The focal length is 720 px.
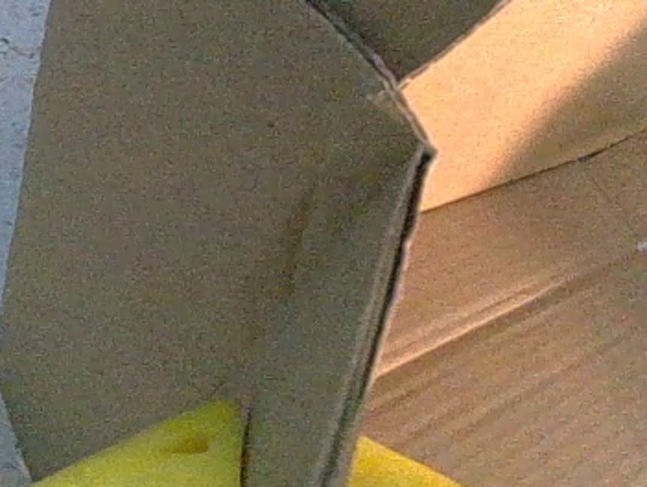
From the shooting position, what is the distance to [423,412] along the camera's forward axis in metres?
0.24

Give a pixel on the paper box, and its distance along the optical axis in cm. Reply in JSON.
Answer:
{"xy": [185, 231], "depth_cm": 9.0}

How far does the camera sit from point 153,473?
0.242 feet

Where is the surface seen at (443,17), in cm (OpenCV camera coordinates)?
(1.0, -2.0, 6.3)

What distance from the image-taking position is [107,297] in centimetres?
11.1

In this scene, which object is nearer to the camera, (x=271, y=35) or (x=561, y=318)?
(x=271, y=35)

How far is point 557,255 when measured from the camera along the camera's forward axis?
11.73 inches

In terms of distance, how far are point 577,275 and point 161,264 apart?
236mm

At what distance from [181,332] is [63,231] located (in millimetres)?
36

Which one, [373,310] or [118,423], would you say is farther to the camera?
[118,423]

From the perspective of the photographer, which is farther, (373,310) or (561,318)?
(561,318)

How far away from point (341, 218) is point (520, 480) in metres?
0.20

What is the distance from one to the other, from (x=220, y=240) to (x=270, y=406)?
0.02m

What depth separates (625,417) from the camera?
0.896 ft

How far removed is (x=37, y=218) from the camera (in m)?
0.12

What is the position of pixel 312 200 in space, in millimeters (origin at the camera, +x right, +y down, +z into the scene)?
(-1, -4, 71)

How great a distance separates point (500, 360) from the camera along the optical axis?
0.26 meters

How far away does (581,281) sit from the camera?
11.76 inches
